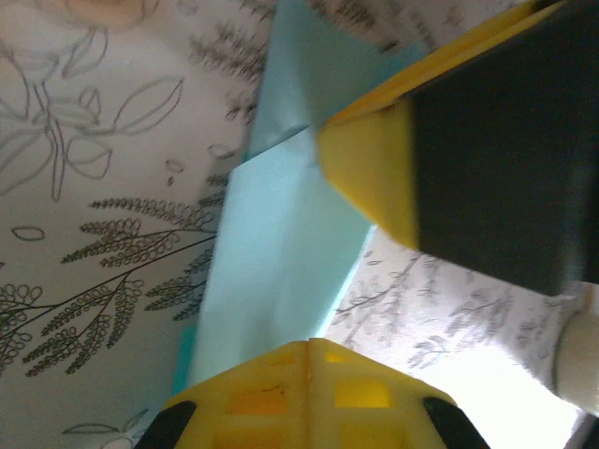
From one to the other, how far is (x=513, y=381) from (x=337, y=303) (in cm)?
14.9

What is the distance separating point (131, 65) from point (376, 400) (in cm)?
9.2

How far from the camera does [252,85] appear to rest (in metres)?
0.103

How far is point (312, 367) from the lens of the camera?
2.96 inches

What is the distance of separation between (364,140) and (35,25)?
0.074m

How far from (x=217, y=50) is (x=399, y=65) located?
7.1 cm

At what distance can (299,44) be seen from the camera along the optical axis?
111 millimetres

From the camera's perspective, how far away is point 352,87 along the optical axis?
0.123m

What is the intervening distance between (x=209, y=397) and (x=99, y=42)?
8.0 centimetres

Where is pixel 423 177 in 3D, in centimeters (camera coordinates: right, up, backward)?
(2.6, 1.0, -7.8)

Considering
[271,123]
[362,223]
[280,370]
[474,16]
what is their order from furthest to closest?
[474,16]
[362,223]
[271,123]
[280,370]

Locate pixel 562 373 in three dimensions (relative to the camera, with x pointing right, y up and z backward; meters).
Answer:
(0.169, -0.097, -0.235)

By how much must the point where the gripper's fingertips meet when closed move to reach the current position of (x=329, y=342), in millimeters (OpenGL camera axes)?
(5, 6, 6)

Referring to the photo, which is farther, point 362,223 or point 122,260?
point 362,223

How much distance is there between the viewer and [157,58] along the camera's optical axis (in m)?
0.089

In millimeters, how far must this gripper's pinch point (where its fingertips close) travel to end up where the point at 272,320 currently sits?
22

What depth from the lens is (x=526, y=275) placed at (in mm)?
78

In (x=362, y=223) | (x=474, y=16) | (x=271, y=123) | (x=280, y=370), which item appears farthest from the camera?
(x=474, y=16)

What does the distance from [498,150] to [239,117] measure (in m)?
0.066

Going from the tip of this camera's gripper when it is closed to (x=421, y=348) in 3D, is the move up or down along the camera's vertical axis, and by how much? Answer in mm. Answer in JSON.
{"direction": "down", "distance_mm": 19}

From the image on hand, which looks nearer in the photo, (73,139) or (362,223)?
(73,139)

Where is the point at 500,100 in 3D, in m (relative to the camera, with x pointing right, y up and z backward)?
(0.036, 0.023, -0.065)

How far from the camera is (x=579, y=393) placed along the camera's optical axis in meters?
0.229

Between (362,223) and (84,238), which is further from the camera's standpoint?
(362,223)

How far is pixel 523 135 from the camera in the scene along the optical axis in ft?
0.217

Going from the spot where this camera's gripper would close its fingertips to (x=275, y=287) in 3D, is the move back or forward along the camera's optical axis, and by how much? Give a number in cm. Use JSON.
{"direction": "forward", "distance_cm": 1.8}

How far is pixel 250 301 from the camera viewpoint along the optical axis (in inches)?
4.25
